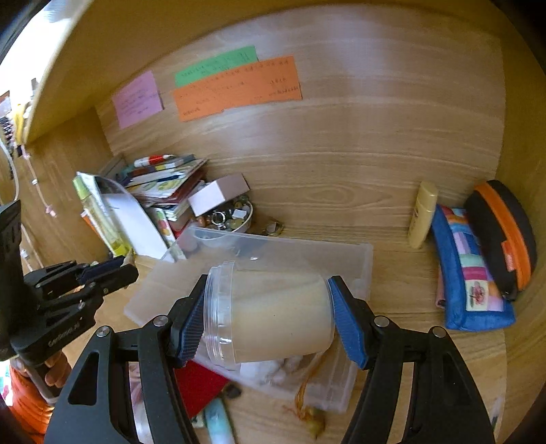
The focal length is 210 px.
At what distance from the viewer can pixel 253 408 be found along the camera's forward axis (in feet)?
0.52

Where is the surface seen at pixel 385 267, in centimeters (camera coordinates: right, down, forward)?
(16.5, 5.8, 26.3)

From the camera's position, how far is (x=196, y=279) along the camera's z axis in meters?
0.32

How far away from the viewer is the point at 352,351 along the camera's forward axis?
0.07 metres

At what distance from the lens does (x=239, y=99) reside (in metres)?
0.26

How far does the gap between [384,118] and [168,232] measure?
36.8 cm

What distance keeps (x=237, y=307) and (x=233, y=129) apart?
0.28 m

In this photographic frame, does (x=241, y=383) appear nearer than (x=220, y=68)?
Yes

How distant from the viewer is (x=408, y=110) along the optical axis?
0.20m

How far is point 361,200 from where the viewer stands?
0.31m

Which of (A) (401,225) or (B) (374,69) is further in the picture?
(A) (401,225)

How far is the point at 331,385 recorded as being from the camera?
117 millimetres

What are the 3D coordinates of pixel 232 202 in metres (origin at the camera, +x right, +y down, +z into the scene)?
(-0.061, -0.040, 0.342)

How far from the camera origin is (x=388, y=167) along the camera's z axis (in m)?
0.26

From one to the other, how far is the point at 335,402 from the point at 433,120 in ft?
1.05

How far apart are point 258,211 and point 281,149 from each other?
0.417ft

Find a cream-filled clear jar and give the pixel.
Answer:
[273, 314]

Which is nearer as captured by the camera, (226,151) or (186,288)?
(186,288)
